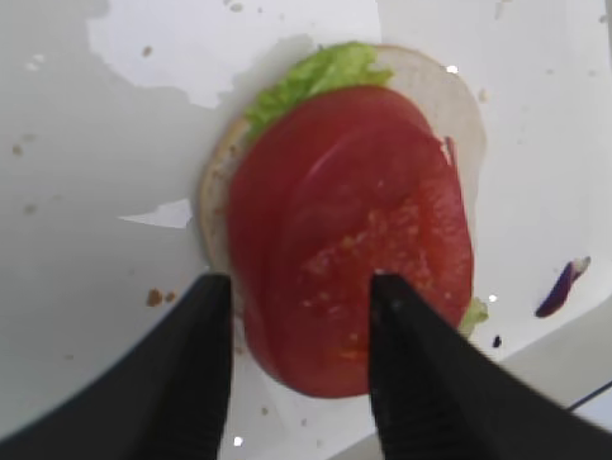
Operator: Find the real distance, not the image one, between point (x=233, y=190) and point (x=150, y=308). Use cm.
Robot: around 4.4 cm
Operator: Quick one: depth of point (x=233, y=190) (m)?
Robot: around 0.154 m
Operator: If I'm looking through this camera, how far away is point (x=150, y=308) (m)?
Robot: around 0.173 m
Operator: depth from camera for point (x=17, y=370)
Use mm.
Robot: around 166 mm
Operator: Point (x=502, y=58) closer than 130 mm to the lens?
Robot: no
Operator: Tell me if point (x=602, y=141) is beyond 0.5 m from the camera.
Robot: no
